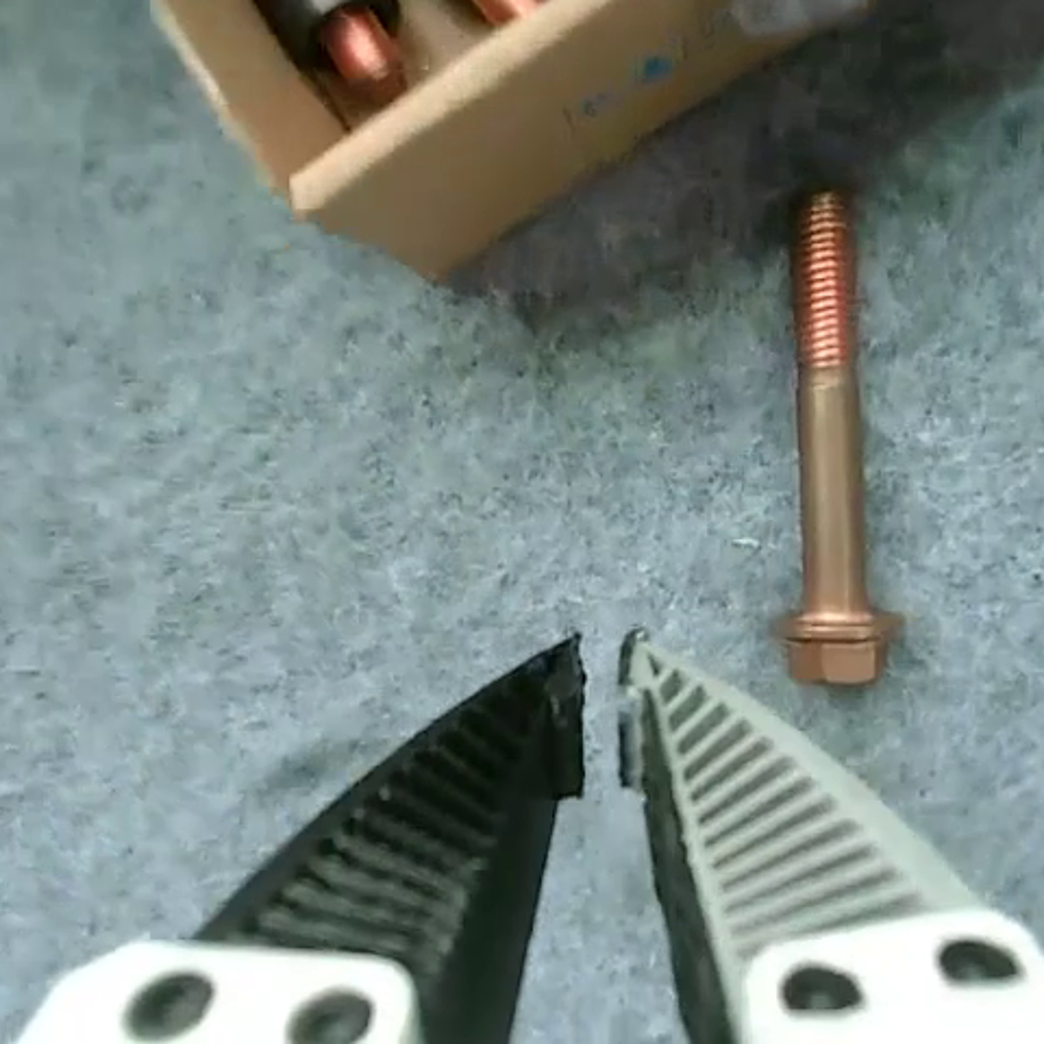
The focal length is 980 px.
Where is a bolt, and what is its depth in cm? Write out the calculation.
Pixel: (825, 433)
Edges: (836, 684), (850, 214)
Size in the image = sqrt((850 - 836)**2 + (684 - 214)**2) = 470 px
Actual size ~ 7.4 cm
Distance from the camera = focal length * actual size / size in the image = 980 * 7.4 / 470 = 15.4 cm
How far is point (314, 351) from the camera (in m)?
0.17
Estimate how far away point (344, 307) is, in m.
0.17
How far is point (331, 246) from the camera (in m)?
0.17
